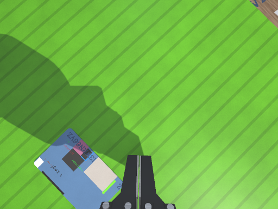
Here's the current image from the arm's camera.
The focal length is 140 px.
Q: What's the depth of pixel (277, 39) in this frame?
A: 0.16 meters
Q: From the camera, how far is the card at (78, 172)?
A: 0.15 meters
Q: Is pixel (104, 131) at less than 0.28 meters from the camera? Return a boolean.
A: true
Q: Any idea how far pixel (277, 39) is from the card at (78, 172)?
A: 0.27 meters
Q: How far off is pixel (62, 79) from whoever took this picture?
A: 0.15 meters
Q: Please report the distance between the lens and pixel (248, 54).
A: 0.16 meters
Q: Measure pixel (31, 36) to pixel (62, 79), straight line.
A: 0.06 meters
